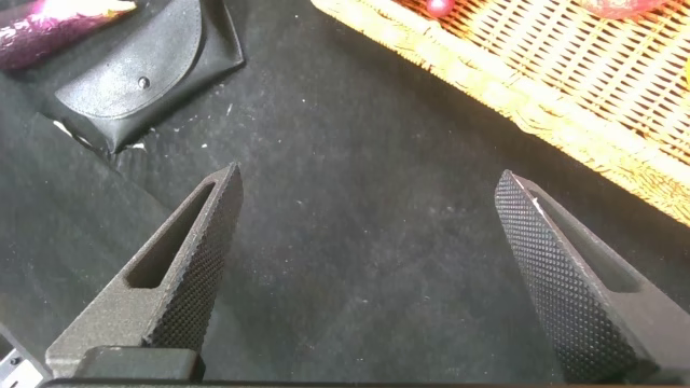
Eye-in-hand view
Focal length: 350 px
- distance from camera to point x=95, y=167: 34.9 cm
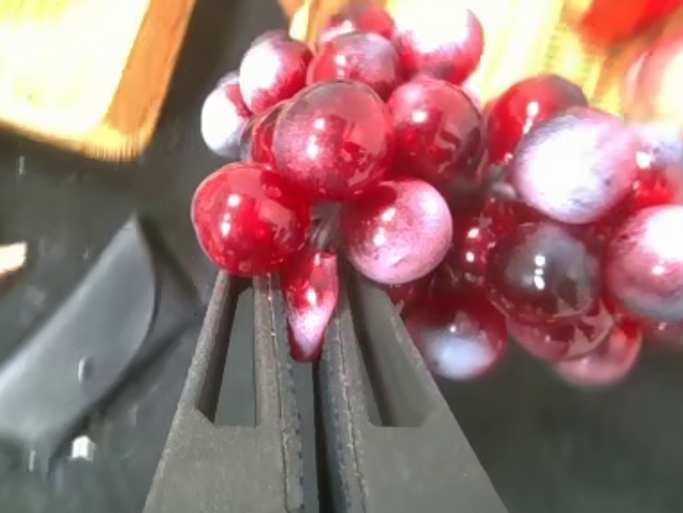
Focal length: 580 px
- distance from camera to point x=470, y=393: 34.5 cm
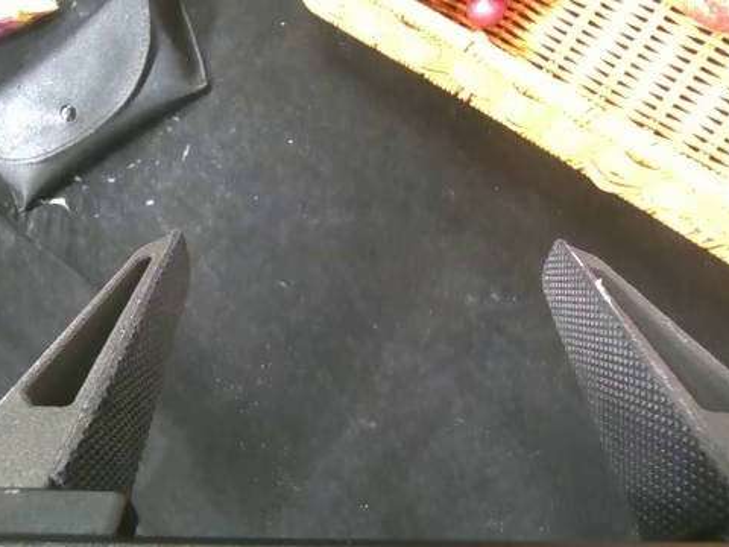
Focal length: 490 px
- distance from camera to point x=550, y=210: 26.4 cm
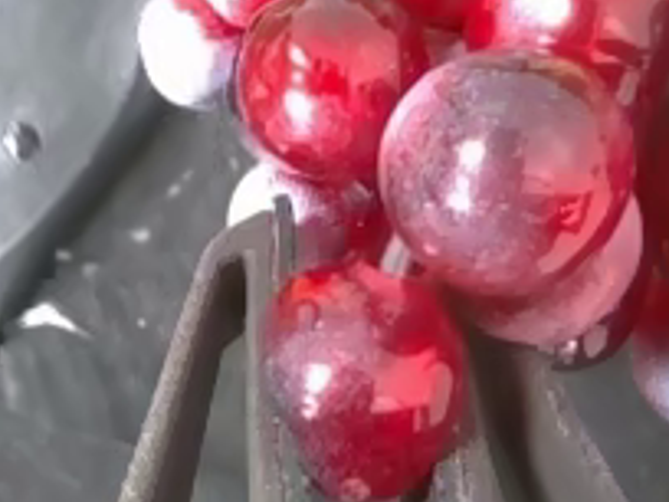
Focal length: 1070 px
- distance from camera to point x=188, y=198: 30.7 cm
